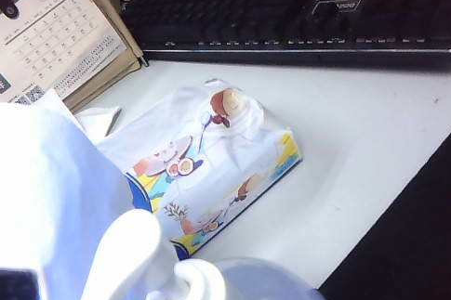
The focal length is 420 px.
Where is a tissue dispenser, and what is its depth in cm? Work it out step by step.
Pixel: (203, 164)
Endpoints: (147, 196), (263, 108)
Size in pixels = √((263 - 147)² + (196 - 108)²) = 146 px
True size ≈ 10.4 cm
Distance = focal length × true size / size in pixels = 420 × 10.4 / 146 = 29.9 cm
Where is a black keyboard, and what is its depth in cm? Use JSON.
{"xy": [296, 2], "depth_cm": 39.8}
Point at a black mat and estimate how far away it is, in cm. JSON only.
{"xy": [426, 271], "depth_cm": 23.3}
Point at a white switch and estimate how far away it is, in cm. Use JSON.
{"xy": [120, 291], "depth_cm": 10.3}
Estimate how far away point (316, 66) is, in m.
0.390
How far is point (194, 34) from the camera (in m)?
0.460
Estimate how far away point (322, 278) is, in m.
0.257
